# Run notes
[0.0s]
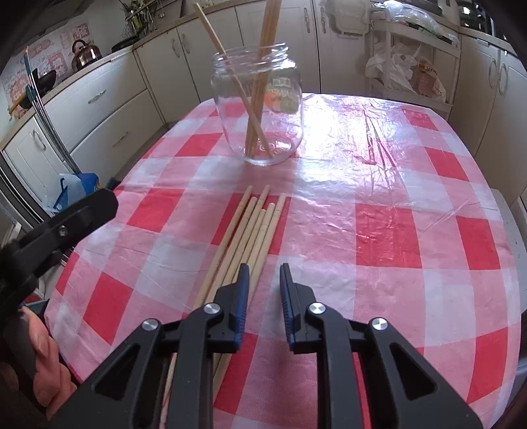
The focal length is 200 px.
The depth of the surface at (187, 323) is 2.6 inches.
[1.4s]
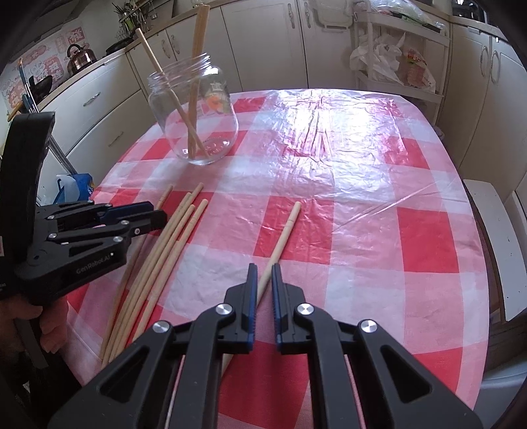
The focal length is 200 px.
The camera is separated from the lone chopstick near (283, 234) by 5.8 inches.
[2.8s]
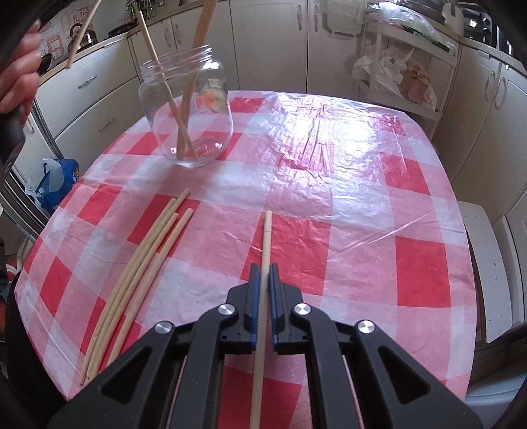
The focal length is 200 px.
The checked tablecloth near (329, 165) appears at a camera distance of 7.3 inches.
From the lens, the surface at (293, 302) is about 3.3 inches away.
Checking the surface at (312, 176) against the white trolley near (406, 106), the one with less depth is the surface at (312, 176).
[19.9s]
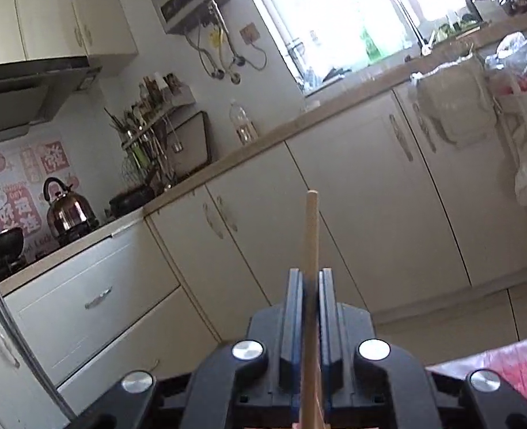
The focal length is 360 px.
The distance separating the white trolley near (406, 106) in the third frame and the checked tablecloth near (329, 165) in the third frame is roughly 27.8 inches.
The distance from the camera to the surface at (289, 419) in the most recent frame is 2.8 inches.
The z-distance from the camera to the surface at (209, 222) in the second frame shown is 6.6 inches.
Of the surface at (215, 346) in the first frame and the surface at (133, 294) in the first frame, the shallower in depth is the surface at (215, 346) in the first frame.
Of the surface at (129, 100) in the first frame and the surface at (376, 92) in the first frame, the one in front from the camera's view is the surface at (376, 92) in the first frame.
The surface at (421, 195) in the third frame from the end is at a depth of 5.6 inches.
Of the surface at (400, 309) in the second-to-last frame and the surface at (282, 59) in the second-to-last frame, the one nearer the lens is the surface at (400, 309) in the second-to-last frame.
